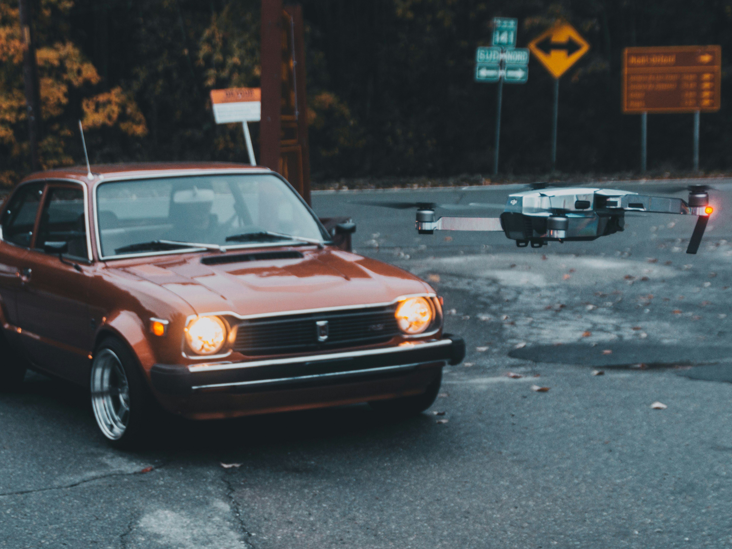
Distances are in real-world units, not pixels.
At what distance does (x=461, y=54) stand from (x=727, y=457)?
32122 mm

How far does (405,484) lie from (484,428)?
3.83 feet

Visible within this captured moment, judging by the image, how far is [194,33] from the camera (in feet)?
112

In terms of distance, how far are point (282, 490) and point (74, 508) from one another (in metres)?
0.99

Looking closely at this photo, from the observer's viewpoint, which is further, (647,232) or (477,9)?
(477,9)

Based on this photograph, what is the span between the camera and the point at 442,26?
36.0 metres

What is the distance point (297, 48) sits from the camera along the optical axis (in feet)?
31.8

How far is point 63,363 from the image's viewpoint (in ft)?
20.5

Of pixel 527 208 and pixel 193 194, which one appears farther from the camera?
pixel 193 194

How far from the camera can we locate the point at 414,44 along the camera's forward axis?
36034mm

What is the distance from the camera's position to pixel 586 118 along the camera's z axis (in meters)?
35.1

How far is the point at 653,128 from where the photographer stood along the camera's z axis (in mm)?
34580

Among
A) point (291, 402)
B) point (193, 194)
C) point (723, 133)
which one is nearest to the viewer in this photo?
point (291, 402)

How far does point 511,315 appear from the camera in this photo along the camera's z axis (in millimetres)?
9995

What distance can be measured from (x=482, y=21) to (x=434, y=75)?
8.49 feet

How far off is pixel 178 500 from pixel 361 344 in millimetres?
1317

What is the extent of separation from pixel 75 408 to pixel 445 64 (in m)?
31.0

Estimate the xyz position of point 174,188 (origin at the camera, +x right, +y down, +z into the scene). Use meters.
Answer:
(-1.20, -0.54, 6.37)

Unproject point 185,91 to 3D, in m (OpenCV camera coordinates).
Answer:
(-6.23, -6.30, 34.80)

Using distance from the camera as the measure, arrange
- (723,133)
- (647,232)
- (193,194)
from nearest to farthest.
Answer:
(193,194)
(647,232)
(723,133)

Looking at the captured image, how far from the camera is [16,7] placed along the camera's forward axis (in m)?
30.6

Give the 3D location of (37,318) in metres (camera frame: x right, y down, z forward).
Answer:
(-2.11, 0.28, 6.50)

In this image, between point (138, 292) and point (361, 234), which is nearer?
point (138, 292)
